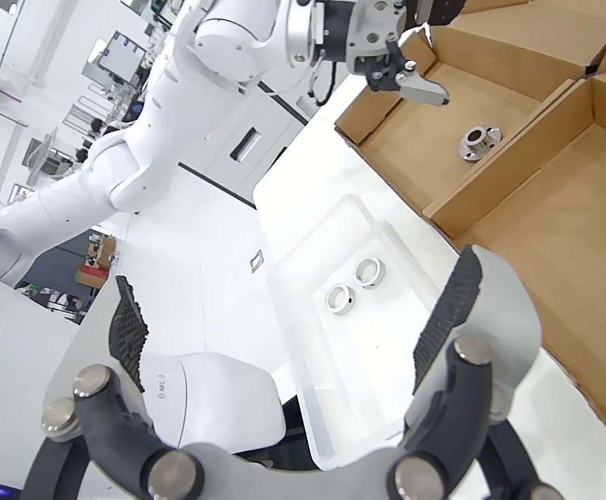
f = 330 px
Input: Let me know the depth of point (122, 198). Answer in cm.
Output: Looks like 46 centimetres.
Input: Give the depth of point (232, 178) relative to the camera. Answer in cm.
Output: Approximately 122 centimetres.
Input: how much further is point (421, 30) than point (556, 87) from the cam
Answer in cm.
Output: The gap is 18 centimetres.
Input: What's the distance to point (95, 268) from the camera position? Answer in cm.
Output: It's roughly 451 centimetres from the lens.
